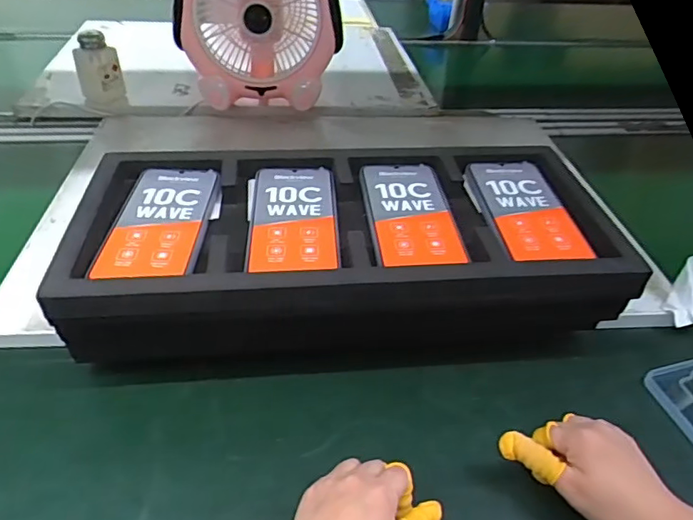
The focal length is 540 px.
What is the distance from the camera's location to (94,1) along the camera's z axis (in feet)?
5.069

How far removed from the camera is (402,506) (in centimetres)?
38.4

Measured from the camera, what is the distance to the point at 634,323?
1.735 feet

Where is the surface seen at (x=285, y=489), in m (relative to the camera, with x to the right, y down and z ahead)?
(-0.046, 0.172, 0.405)

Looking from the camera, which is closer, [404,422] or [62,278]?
[62,278]

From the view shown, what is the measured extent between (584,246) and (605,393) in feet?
0.445

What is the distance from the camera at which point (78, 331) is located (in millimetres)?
448

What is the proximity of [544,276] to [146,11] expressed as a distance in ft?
4.998

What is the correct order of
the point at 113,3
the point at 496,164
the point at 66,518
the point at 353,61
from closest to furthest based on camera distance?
the point at 66,518, the point at 496,164, the point at 353,61, the point at 113,3

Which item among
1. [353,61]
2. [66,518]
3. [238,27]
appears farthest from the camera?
[353,61]

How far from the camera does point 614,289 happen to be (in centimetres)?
45.4

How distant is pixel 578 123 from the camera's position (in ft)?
3.001

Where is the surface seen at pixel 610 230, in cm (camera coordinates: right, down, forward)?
(23.5, -2.6, 48.0)

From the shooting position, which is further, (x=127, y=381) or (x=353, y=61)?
(x=353, y=61)

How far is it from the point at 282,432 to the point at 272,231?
6.82 inches

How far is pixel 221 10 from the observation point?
2.835ft

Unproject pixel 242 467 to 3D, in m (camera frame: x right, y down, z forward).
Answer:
(-0.082, 0.163, 0.423)

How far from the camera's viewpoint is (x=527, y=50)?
6.724ft

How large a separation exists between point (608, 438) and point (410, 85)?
740 mm

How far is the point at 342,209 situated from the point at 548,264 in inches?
7.55

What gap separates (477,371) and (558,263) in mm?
131

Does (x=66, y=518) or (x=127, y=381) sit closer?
(x=66, y=518)

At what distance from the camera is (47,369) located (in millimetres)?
484
